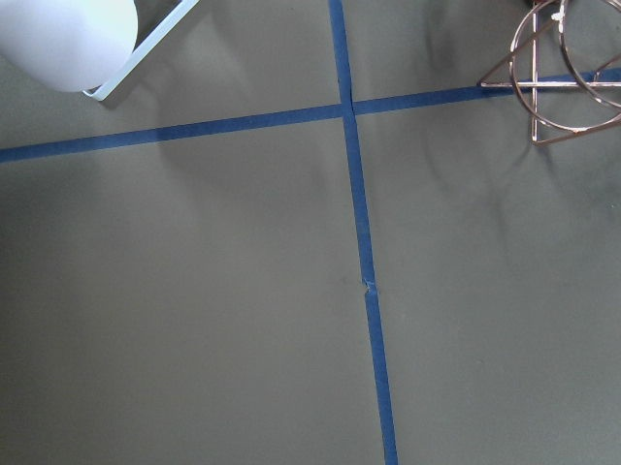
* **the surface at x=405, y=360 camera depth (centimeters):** 34.3
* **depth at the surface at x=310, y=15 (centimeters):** 33.1
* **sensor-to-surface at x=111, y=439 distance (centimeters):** 34.9
